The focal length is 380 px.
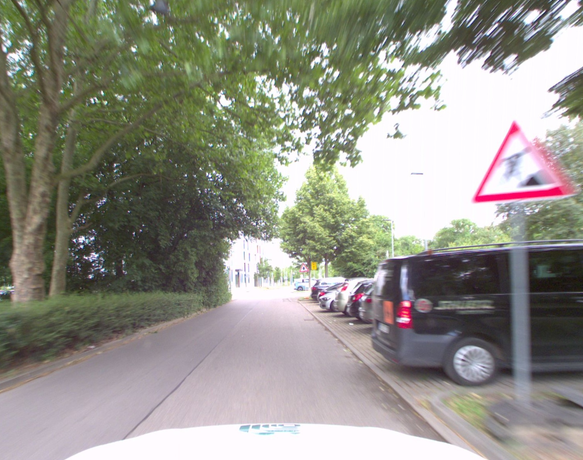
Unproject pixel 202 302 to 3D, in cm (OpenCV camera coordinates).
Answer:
(-475, 381, 1928)

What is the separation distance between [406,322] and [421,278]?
645mm

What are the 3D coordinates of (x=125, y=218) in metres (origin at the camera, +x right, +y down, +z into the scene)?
(-6.28, -0.38, 13.89)

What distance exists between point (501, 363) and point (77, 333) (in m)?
7.78

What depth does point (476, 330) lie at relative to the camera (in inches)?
214

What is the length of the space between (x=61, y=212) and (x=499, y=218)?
67.2ft

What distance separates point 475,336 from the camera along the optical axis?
5.18 meters

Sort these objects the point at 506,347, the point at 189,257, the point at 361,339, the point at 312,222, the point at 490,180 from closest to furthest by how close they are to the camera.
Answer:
the point at 490,180 → the point at 506,347 → the point at 361,339 → the point at 189,257 → the point at 312,222

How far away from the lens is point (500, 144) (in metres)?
3.55

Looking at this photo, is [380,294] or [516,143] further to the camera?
[380,294]

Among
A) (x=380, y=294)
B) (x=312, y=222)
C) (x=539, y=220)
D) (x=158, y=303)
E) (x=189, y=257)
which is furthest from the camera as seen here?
(x=312, y=222)

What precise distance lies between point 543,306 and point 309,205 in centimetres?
2605

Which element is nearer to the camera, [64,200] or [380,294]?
[380,294]

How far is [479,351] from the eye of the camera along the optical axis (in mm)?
5148

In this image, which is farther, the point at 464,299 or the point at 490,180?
the point at 464,299

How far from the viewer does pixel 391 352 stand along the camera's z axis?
536 cm

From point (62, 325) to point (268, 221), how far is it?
43.3 feet

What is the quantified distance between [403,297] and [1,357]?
6176 millimetres

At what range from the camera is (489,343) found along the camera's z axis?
5.39 m

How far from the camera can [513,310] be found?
521cm

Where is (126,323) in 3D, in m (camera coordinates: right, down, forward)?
(-4.64, 2.57, 10.00)

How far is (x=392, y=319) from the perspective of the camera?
558cm

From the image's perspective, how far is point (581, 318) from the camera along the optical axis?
5.19 m
